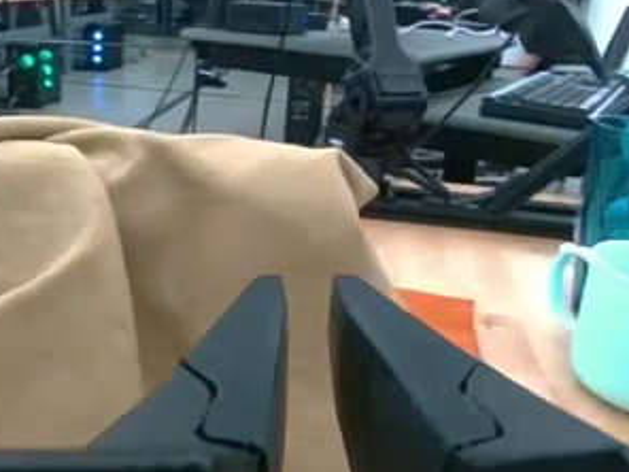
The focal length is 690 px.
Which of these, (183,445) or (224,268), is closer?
(183,445)

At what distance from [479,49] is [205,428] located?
130.0 cm

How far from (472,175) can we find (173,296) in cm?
85.6

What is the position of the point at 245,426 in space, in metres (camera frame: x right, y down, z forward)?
(-0.006, 0.017, 0.063)

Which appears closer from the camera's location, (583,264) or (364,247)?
(364,247)

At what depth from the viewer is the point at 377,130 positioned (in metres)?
0.745

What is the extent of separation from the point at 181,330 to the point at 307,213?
0.059 metres

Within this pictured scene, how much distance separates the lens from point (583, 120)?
977 mm

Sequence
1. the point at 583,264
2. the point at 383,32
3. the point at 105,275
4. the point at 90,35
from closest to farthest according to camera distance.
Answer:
the point at 105,275 → the point at 583,264 → the point at 383,32 → the point at 90,35

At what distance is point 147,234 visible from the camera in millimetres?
227

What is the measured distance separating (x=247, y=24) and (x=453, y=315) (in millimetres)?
841

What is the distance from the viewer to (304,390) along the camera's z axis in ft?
0.812

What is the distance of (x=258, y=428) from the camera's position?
63 millimetres

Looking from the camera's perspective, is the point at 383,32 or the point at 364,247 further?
the point at 383,32

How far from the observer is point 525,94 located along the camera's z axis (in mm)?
1085

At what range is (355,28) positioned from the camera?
73.0 centimetres

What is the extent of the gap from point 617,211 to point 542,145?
0.418m

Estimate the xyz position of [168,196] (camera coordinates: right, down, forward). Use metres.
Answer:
(-0.049, -0.013, 0.227)

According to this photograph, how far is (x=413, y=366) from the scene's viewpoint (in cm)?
7.6

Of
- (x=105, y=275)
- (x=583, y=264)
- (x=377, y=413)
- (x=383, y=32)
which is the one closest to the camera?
(x=377, y=413)

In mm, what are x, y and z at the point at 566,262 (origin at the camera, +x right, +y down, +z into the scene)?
(180, 18, 518)

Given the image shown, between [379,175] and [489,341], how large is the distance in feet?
0.941

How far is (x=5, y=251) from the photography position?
0.208 metres
